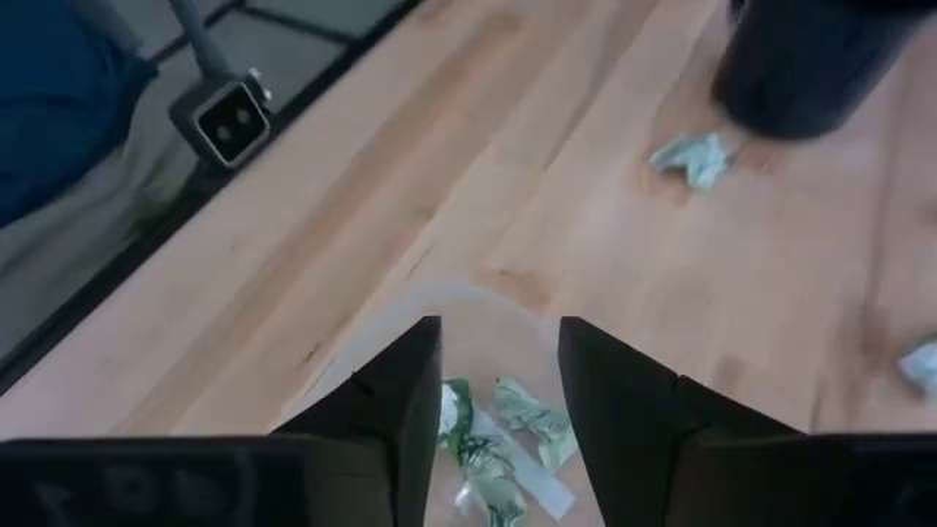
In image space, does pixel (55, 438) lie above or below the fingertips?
below
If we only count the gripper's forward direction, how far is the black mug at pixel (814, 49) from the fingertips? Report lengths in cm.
around 18.7 centimetres
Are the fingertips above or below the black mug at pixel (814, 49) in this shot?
below
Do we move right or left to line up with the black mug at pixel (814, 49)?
right
